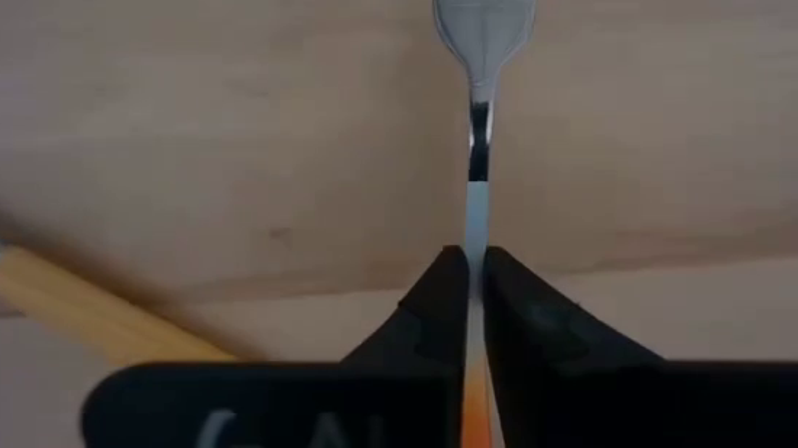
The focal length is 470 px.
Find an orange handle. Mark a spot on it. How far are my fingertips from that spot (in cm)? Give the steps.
Where the fingertips would meet: pixel (478, 273), depth: about 11.0 cm
Orange handle: pixel (68, 302), depth: about 11.7 cm
Forward = object depth - fingertip depth = 11.7 - 11.0 = 0.7 cm
Right of the fingertips: about -10.2 cm
Down from the fingertips: about 0.9 cm
Total distance = sqrt(forward^2 + right^2 + down^2) = sqrt(0.7^2 + (-10.2)^2 + 0.9^2) = 10.3 cm
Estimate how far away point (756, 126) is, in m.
0.12
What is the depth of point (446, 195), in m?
0.12
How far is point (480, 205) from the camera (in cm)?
10.3
